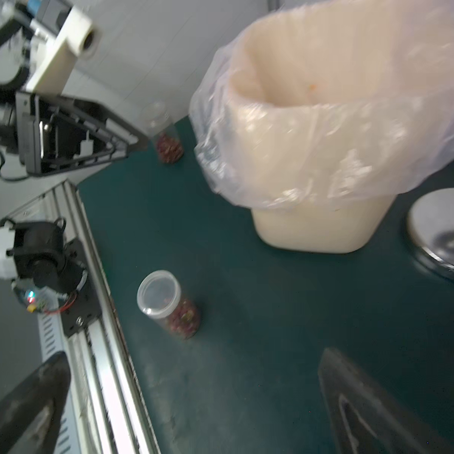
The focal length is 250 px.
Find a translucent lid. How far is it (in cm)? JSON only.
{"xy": [159, 289], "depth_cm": 34.5}
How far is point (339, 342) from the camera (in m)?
0.351
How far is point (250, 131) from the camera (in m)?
0.241
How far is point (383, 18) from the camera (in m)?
0.308
